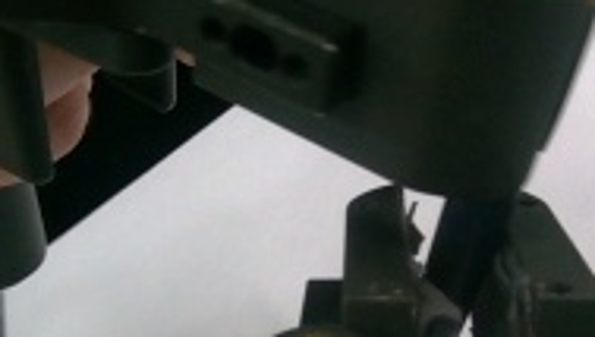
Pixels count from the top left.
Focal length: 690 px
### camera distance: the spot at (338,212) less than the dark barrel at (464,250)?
No.

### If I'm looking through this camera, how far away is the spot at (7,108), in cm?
10.3 cm, roughly.

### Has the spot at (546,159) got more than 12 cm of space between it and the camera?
Yes.

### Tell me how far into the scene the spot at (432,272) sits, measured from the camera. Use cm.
The camera is 8.8 cm from the spot at (432,272).

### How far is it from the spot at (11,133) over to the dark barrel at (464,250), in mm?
About 68 mm apart.

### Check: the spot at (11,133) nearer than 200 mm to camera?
Yes.

